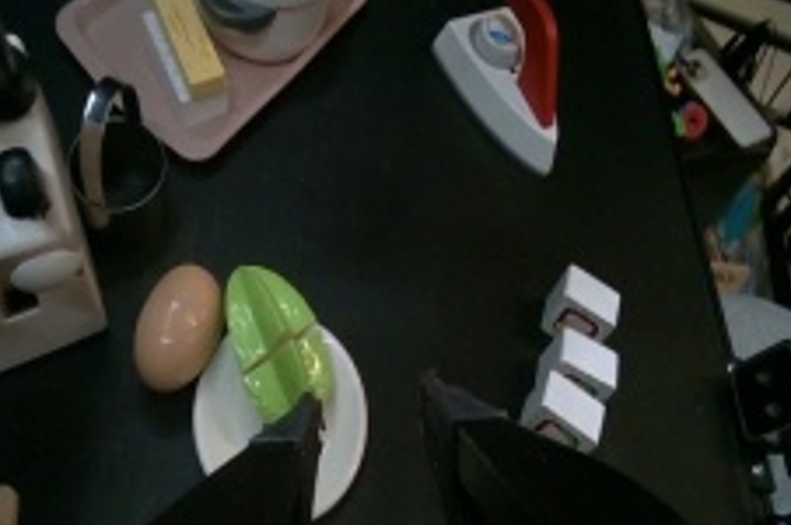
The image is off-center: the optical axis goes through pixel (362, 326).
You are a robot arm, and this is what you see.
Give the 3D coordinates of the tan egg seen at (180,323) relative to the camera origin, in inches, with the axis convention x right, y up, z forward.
(-3.9, 0.0, 11.7)
